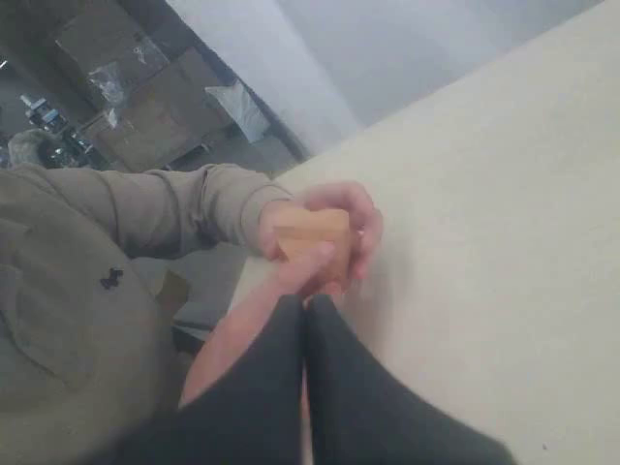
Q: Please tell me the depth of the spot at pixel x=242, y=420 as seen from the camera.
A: 0.062 m.
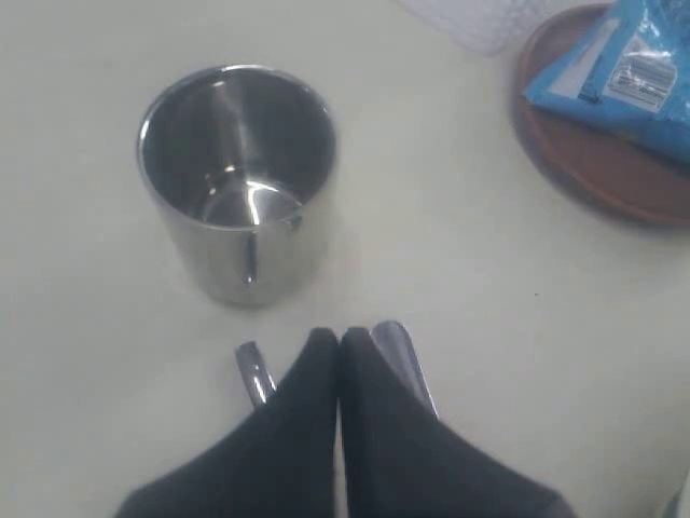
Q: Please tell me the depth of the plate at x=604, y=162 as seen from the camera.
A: 0.283 m.
